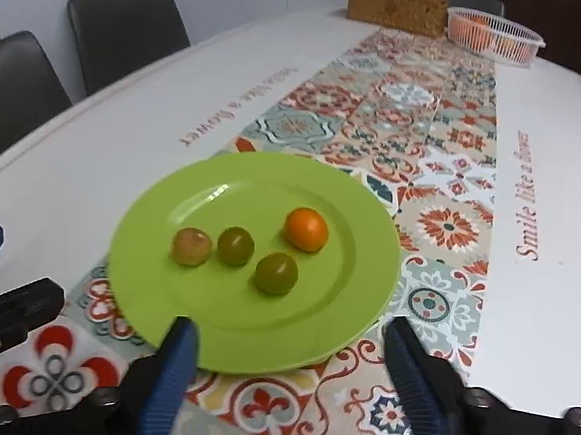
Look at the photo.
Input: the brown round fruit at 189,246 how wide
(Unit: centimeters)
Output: 2.9 centimeters
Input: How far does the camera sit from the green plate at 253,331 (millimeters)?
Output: 230 millimeters
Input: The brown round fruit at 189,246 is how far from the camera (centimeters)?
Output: 26.2 centimeters
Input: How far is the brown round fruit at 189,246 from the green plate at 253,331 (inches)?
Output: 3.1 inches
